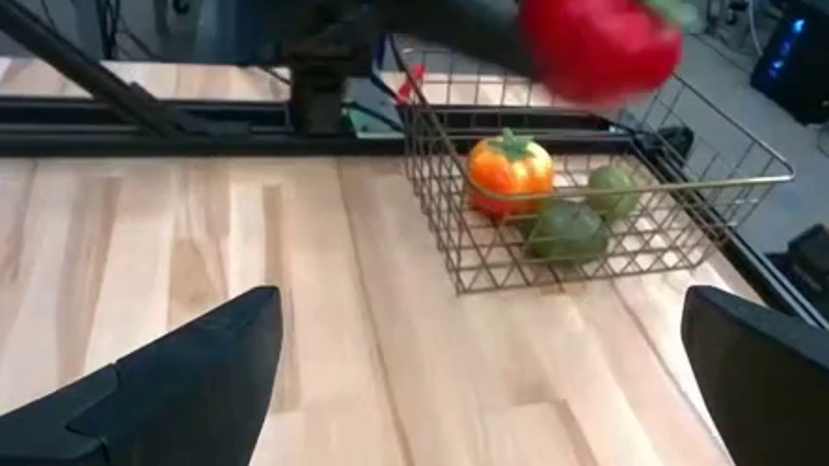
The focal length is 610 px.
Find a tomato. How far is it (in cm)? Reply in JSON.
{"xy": [511, 170], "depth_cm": 53.0}
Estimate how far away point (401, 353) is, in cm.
42.5
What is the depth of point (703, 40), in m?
3.74
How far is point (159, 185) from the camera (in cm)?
52.1
